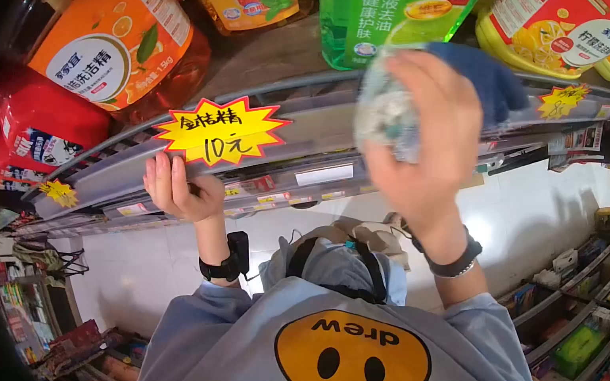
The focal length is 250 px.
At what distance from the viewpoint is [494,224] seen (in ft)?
4.202

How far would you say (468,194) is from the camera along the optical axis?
1.322 meters

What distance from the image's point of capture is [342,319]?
0.288 m

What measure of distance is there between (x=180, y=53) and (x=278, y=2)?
8.4cm

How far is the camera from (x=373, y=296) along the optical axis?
0.414 meters

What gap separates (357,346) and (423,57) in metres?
0.281

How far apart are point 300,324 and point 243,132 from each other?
0.226 m

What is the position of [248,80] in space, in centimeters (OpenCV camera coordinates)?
(-5.0, -8.9, 18.4)

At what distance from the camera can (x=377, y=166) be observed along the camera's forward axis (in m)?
0.156

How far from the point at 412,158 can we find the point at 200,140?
0.519 feet

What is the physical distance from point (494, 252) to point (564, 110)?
1635mm

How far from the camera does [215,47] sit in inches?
7.19

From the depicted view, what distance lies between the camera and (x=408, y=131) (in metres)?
0.132

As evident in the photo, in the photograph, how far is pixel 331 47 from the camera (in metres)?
0.163

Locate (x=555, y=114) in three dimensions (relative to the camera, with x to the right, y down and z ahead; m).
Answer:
(0.294, -0.092, 0.163)

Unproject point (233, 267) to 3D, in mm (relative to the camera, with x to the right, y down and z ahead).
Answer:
(-111, 115, 348)

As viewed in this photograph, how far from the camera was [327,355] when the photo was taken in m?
0.212
